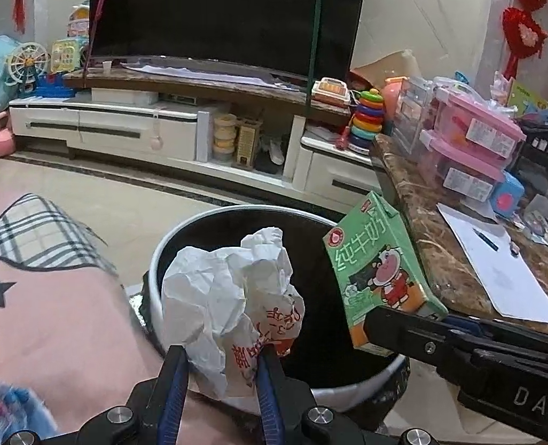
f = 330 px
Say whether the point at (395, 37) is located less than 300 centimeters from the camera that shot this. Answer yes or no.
yes
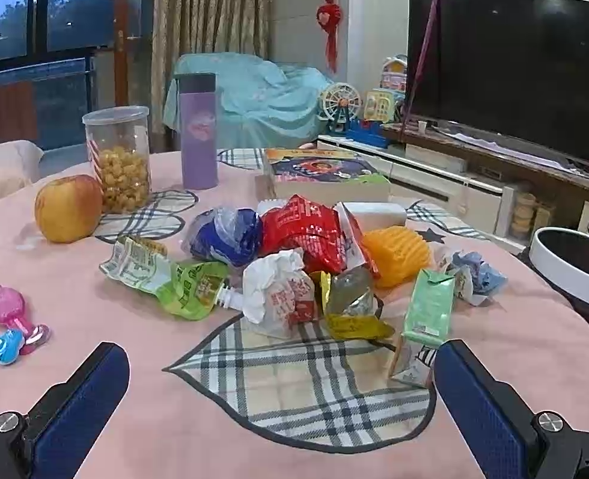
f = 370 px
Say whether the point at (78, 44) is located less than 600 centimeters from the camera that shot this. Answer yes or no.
yes
